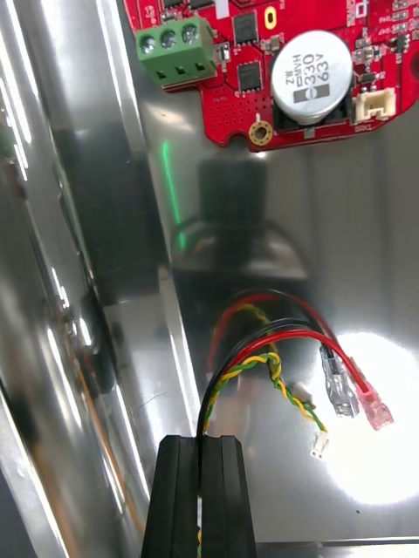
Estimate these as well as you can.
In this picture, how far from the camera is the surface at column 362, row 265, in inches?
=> 4 inches or so.
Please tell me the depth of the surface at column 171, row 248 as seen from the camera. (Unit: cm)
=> Estimated at 11 centimetres.
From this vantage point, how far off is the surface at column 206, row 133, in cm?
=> 9 centimetres from the camera.
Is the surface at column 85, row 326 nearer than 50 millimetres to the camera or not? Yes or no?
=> No
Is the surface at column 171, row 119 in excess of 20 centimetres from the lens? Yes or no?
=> No
